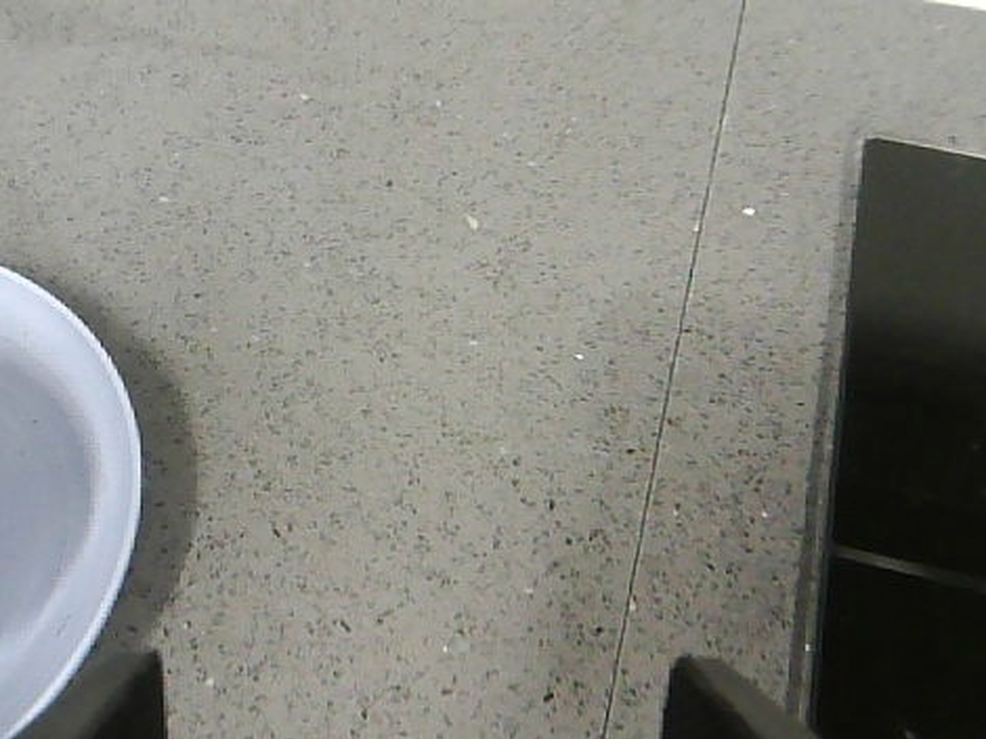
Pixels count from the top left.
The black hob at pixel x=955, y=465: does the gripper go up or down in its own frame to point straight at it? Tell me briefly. Move the gripper down.
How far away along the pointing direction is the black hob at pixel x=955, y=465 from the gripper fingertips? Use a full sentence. To be level with the black hob at pixel x=955, y=465, the gripper must still advance 243mm.
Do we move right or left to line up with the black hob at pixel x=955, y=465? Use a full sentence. Measured against the claw, the black hob at pixel x=955, y=465 lies right.
